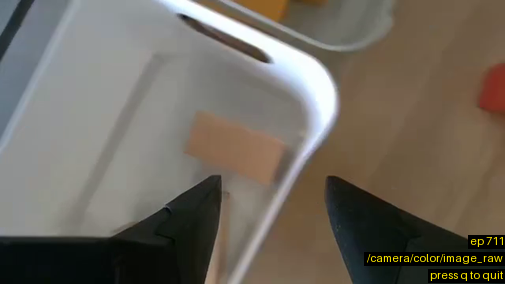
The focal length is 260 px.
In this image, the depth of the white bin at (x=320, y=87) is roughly 11.9 cm.
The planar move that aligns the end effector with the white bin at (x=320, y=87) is 2.1 cm right and 4.0 cm up.
